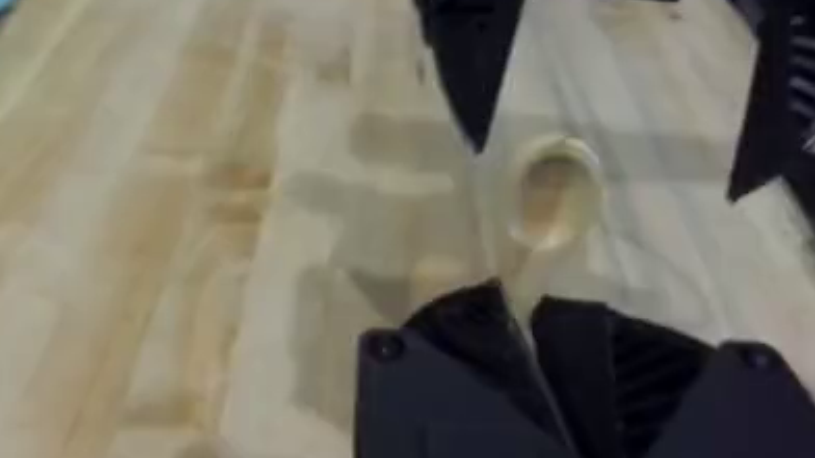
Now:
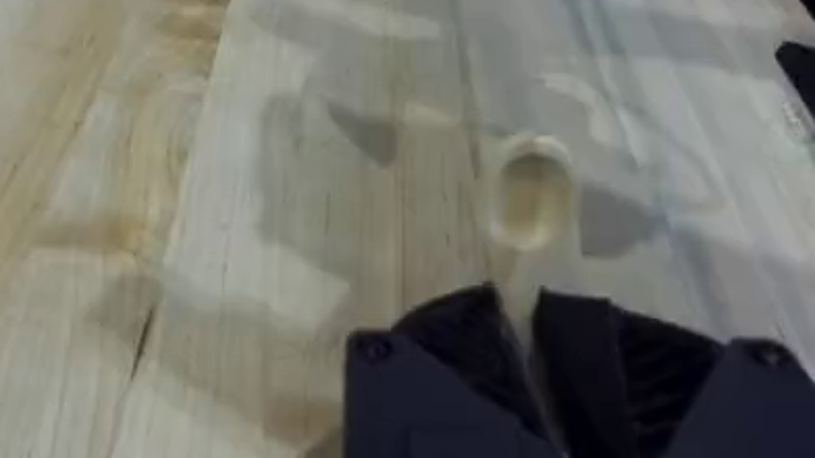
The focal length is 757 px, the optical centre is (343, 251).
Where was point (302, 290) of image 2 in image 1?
[332, 445]
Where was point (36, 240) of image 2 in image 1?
[121, 421]
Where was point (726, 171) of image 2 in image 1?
[719, 290]
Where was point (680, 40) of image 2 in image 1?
[678, 160]
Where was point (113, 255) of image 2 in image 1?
[180, 427]
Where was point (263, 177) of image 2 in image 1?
[298, 345]
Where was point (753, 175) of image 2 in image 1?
[746, 291]
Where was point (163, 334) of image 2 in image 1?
out of view
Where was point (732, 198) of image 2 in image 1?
[724, 317]
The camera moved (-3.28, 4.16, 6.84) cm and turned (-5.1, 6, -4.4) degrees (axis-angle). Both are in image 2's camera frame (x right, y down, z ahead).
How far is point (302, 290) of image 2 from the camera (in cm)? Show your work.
Match in image 1: (332, 445)
Lens distortion: small
Corrected for the turn = (332, 445) rotated by (5.1, -6, 4.4) degrees = (241, 371)
Disparity in y = 371 - 290 = 81 px
Pixels from centre = 371 - 251 = 120 px
Depth = (focal length * move down - pixels from centre * move ahead) / disparity = (757 * 4.16 - 120 * 6.84) / 81 = (3149.12 - 820.8) / 81 = 2328.32 / 81 = 28.7 cm
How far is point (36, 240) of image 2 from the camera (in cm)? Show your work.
Match in image 1: (121, 421)
Lens distortion: small
Corrected for the turn = (121, 421) rotated by (5.1, -6, 4.4) degrees = (26, 336)
Disparity in y = 336 - 240 = 96 px
Pixels from centre = 336 - 251 = 85 px
Depth = (focal length * move down - pixels from centre * move ahead) / disparity = (757 * 4.16 - 85 * 6.84) / 96 = (3149.12 - 581.4) / 96 = 2567.72 / 96 = 26.7 cm
